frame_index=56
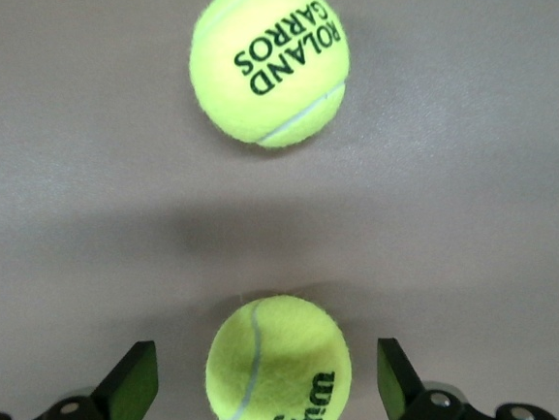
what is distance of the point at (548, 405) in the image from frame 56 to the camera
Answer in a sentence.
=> The range from the camera to the point at (548, 405) in the image from frame 56 is 19.7 centimetres.
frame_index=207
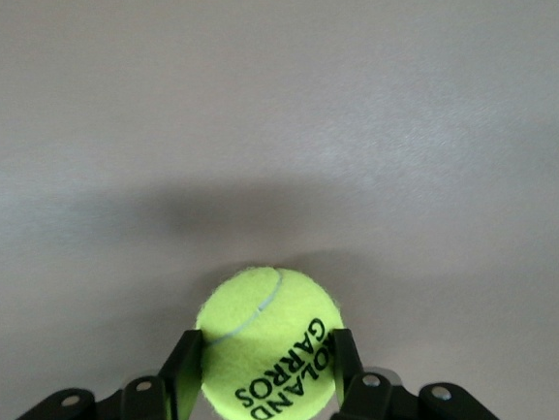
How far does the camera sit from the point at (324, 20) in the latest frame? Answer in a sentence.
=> The point at (324, 20) in the latest frame has a depth from the camera of 19.0 centimetres.
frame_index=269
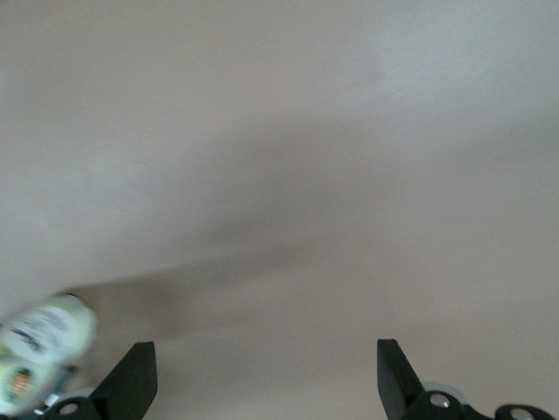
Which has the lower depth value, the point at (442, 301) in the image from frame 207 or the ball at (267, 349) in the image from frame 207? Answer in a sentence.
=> Between the point at (442, 301) in the image from frame 207 and the ball at (267, 349) in the image from frame 207, the one more in the foreground is the ball at (267, 349) in the image from frame 207.
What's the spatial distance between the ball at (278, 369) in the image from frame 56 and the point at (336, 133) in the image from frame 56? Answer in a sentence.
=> distance from the ball at (278, 369) in the image from frame 56 to the point at (336, 133) in the image from frame 56 is roughly 11.6 centimetres
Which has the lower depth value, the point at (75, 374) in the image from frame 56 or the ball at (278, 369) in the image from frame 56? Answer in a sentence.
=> Of the ball at (278, 369) in the image from frame 56 and the point at (75, 374) in the image from frame 56, the one nearer the lens is the ball at (278, 369) in the image from frame 56.
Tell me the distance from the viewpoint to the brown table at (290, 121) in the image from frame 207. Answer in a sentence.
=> The distance from the camera to the brown table at (290, 121) in the image from frame 207 is 19.5 centimetres.
